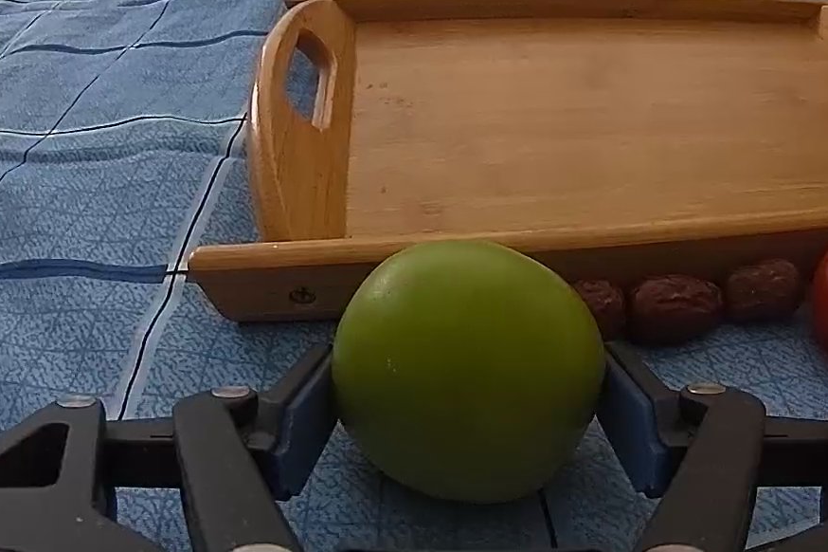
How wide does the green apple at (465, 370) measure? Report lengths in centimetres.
about 5.1 cm
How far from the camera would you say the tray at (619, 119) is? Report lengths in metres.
about 0.306 m
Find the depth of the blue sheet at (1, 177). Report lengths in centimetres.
about 26.4 cm
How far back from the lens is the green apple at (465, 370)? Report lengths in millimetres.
about 121 mm
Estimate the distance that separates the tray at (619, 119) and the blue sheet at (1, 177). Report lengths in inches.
about 11.0 in
